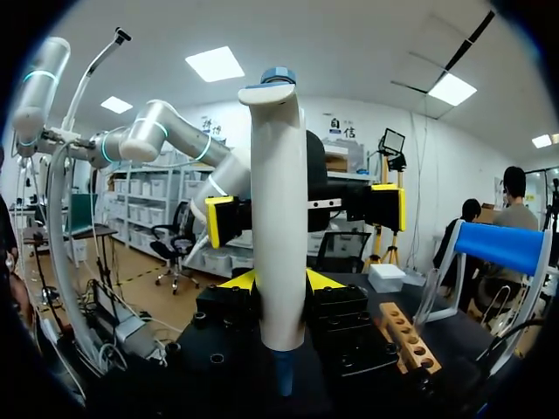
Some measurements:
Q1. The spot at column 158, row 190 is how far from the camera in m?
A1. 2.20 metres.

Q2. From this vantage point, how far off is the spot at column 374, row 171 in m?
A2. 2.23 metres.

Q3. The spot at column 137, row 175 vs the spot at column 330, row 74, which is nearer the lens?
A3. The spot at column 330, row 74.

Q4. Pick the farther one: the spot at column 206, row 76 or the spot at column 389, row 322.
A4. The spot at column 206, row 76.

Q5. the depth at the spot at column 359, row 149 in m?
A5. 2.28 metres.

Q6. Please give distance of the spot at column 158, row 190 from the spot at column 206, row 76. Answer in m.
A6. 1.72 metres.

